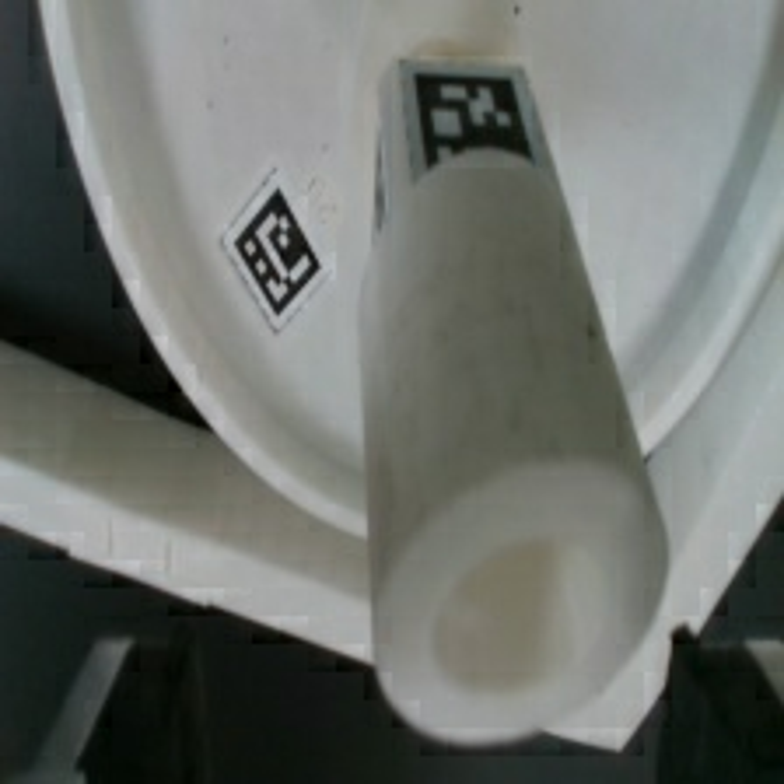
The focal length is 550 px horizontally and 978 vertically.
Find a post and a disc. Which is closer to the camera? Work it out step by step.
Post: pixel (509, 421), depth ≈ 6.7 cm
Disc: pixel (194, 159), depth ≈ 15.9 cm
Depths: 6.7 < 15.9
Answer: post
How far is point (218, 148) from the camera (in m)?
0.157
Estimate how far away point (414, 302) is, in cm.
8.1
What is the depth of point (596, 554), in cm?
7.2
